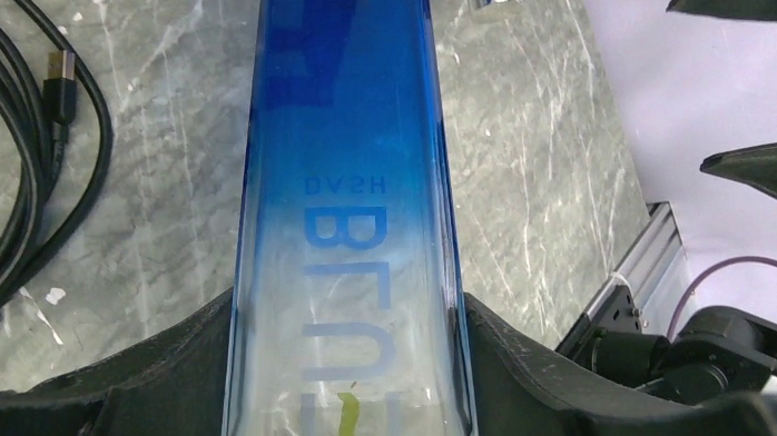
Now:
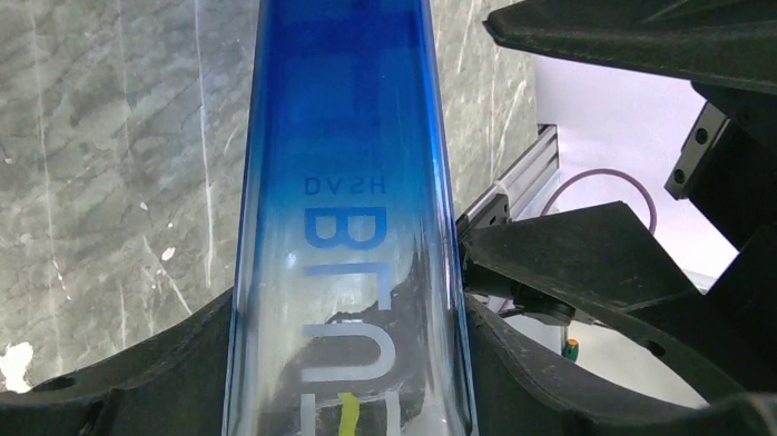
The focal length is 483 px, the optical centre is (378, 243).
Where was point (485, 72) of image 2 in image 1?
[578, 171]
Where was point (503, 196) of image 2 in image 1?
[623, 287]
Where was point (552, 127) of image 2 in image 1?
[665, 204]
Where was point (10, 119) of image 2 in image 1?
[182, 310]
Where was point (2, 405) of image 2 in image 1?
on the gripper
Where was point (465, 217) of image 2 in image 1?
[585, 316]
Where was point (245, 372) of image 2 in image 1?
moved
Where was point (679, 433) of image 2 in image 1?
on the gripper
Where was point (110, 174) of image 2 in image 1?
hidden
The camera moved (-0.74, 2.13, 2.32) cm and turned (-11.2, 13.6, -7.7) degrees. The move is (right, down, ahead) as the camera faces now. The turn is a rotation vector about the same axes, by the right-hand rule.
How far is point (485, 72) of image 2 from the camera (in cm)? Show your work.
In image 1: (578, 171)
Lens distortion: small
Without the rotation = (578, 171) rotated by (11.2, -13.6, 7.7) degrees = (473, 99)
Shift in y = 99 - 72 = 27 px
Pixels from centre = 99 - 243 = -144 px
Depth = (focal length * move down - pixels from centre * move ahead) / shift = (483 * 2.13 - (-144) * 2.32) / 27 = (1028.79 - (-334.08)) / 27 = 1362.87 / 27 = 50.5 cm
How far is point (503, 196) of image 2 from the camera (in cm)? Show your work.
In image 1: (623, 287)
Lens distortion: small
Without the rotation = (623, 287) rotated by (11.2, -13.6, 7.7) degrees = (490, 215)
Shift in y = 215 - 196 = 19 px
Pixels from centre = 215 - 243 = -28 px
Depth = (focal length * move down - pixels from centre * move ahead) / shift = (483 * 2.13 - (-28) * 2.32) / 19 = (1028.79 - (-64.96)) / 19 = 1093.75 / 19 = 57.6 cm
